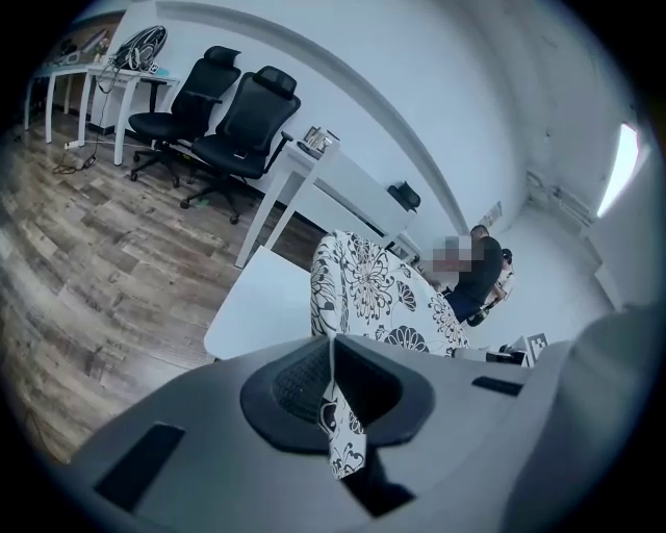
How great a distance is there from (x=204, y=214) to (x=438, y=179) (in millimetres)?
1960

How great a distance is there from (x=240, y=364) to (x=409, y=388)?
77mm

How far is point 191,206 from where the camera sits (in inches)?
27.86

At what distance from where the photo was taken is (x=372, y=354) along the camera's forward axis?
0.248 feet

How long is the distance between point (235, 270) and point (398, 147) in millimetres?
1537

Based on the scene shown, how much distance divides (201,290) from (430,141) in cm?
191.7

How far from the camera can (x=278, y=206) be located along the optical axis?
1202 millimetres

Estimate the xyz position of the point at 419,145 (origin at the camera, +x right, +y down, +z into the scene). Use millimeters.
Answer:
(778, -1057, 1084)

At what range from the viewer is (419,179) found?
1.308 m

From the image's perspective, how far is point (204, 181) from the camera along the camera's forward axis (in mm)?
865

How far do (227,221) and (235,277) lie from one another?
391 mm

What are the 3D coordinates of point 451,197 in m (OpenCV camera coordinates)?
(1.292, -0.730, 1.388)

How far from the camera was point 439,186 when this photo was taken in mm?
1332

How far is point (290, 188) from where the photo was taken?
129.5 cm

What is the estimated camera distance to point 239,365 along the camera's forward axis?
0.061 metres

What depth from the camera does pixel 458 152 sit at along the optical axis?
1060 mm

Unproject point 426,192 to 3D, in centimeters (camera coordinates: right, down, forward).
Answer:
(96.9, -74.7, 139.2)
